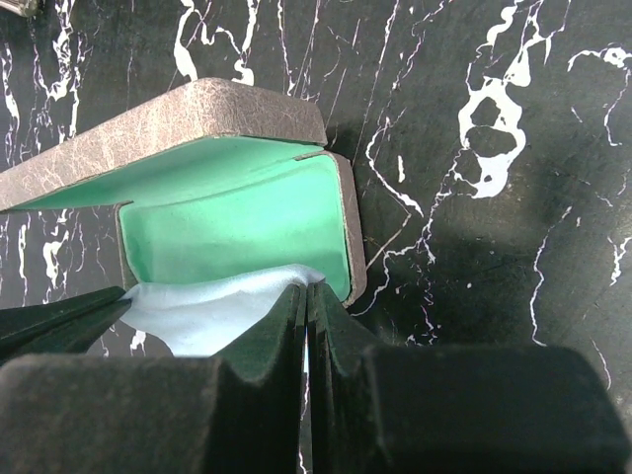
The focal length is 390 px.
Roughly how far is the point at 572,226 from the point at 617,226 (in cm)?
1.3

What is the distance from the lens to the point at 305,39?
0.590ft

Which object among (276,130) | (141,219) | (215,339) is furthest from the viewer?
(141,219)

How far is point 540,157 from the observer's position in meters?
0.136

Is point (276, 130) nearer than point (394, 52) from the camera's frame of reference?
Yes

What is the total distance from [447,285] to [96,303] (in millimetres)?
167

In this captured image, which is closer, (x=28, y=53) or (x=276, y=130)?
(x=276, y=130)

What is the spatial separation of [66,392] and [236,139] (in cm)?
9.3

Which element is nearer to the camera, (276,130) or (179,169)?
(276,130)

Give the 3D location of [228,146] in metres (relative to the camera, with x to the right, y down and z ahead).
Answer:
(-0.028, -0.030, 0.125)

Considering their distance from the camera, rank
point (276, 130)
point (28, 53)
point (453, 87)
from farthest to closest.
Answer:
point (28, 53) → point (453, 87) → point (276, 130)

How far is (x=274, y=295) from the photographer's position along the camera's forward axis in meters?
0.165

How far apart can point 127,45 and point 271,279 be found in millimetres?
195

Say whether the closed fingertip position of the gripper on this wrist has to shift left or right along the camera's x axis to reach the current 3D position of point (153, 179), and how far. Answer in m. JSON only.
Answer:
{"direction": "left", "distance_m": 0.064}

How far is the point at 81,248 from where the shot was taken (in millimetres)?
300

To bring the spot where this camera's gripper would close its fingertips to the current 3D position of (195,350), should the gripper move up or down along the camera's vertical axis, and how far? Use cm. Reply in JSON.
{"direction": "down", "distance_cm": 4.4}

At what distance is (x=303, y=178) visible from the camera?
0.603 feet

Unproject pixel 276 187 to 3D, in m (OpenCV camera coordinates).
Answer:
(-0.020, -0.027, 0.193)

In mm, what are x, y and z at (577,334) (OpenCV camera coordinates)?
(92, 33, 136)

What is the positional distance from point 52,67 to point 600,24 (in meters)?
0.346

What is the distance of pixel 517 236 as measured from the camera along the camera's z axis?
143 millimetres

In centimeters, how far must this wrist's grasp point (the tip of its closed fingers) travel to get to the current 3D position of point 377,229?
4.7

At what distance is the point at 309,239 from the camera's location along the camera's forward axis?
187mm

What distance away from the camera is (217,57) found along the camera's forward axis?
0.685 ft

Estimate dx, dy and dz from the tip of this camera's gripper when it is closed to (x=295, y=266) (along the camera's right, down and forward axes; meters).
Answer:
(0.000, -0.007, 0.006)

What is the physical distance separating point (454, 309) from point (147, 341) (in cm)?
20.9

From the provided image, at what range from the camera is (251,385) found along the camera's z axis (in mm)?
44
